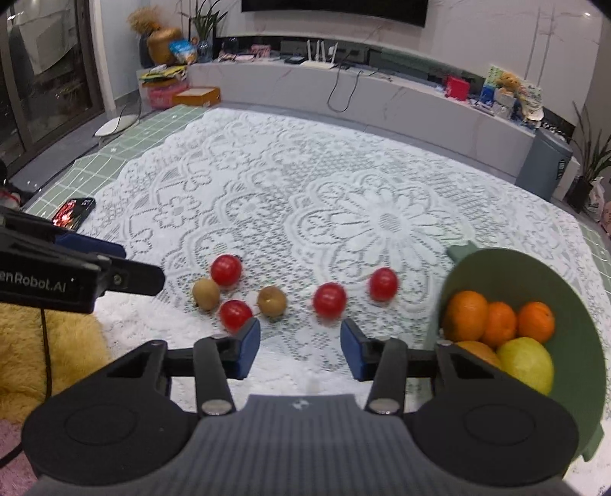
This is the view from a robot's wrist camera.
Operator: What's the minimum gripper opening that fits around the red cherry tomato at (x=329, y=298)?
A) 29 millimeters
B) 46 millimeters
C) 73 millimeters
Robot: A)
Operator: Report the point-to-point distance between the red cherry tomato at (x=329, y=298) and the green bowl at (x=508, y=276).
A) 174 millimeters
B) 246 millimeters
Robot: A)
